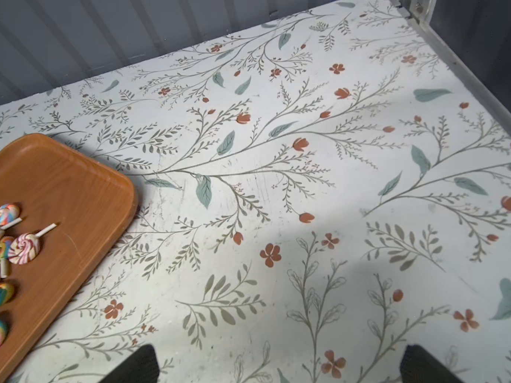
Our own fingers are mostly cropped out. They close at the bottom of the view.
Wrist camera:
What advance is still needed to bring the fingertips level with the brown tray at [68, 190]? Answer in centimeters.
I'd say 16.9 cm.
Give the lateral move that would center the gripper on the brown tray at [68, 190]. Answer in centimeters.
21.6 cm to the left.
